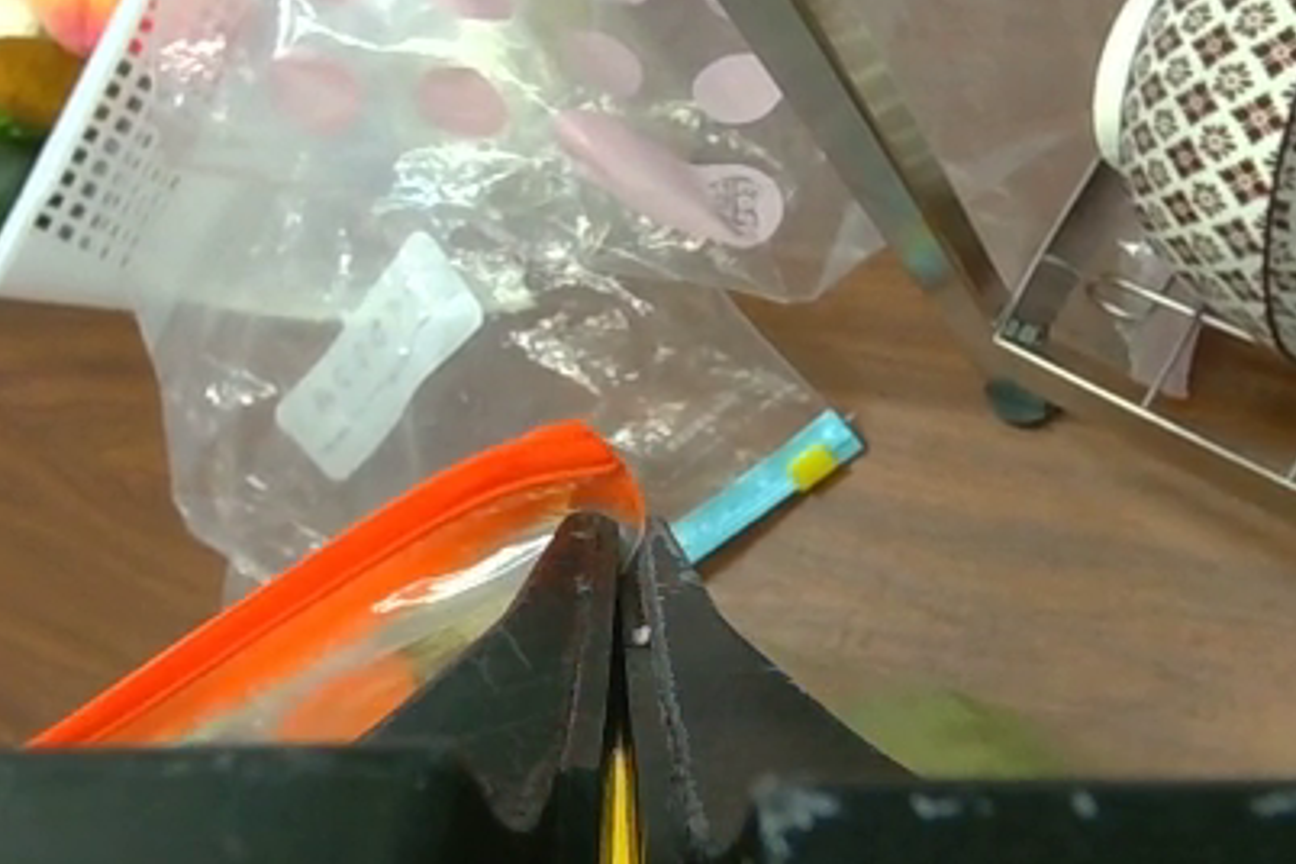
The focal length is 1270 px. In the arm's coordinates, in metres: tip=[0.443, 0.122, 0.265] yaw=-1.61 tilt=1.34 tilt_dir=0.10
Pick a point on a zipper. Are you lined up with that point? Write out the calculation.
Zipper: pixel (336, 585)
Where the gripper would land if lowered vertically: (1078, 775)
Gap right in the image: about -0.044 m
Gap up in the image: about 0.000 m
Image right, in the arm's axes = (cos(yaw), sin(yaw)) = (cos(-1.61), sin(-1.61)) = (-0.039, -0.999)
Image up, in the arm's axes = (-sin(yaw), cos(yaw)) = (0.999, -0.039)
Move = gap right * image right + gap up * image up = -0.044 * (-0.039, -0.999) + 0.000 * (0.999, -0.039) = (0.002, 0.044) m
Goal = tip + move = (0.443, 0.122) + (0.002, 0.044) = (0.445, 0.166) m
Distance to move = sqrt(0.002^2 + 0.044^2) = 0.044 m
Lined up (within 0.02 m)? 0.044 >= 0.02, so no
